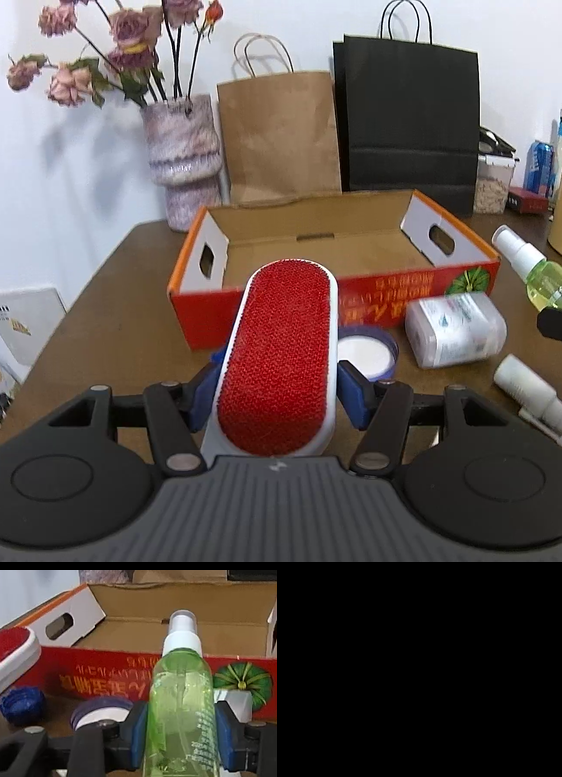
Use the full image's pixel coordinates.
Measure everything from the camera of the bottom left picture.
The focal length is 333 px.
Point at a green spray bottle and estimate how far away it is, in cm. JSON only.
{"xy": [183, 709], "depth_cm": 12.4}
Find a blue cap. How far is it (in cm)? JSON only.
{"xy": [21, 702], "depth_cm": 33.1}
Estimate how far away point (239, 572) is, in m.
0.545
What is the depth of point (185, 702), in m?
0.127
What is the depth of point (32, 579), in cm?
85.5
